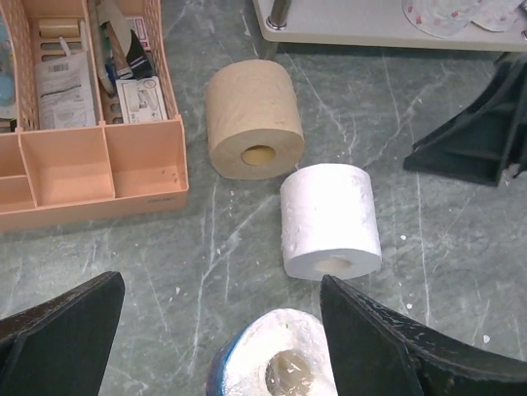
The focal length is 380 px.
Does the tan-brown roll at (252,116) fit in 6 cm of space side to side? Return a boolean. False
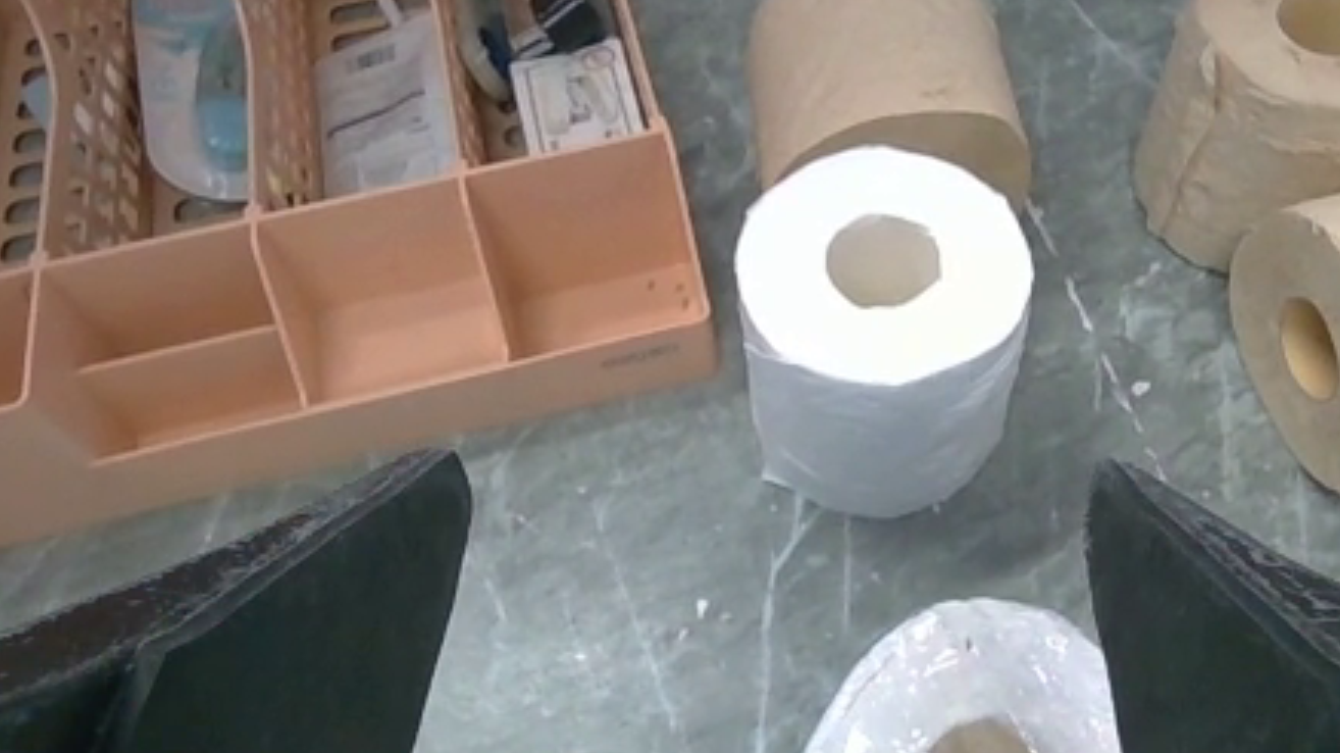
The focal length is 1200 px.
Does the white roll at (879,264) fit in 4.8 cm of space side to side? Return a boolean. False
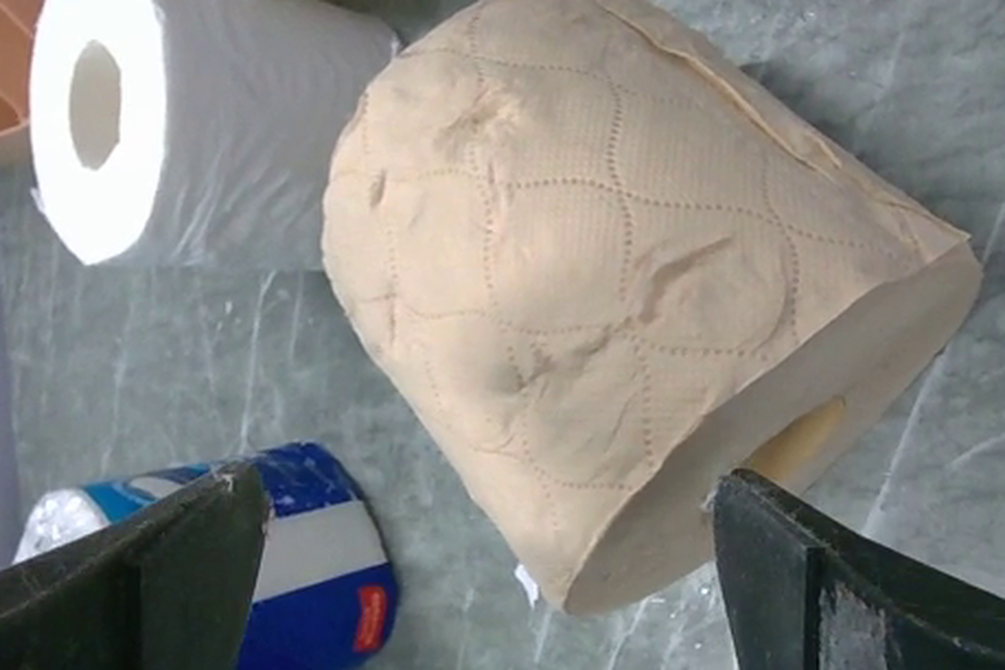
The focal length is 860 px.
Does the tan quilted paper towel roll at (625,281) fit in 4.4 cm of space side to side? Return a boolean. False
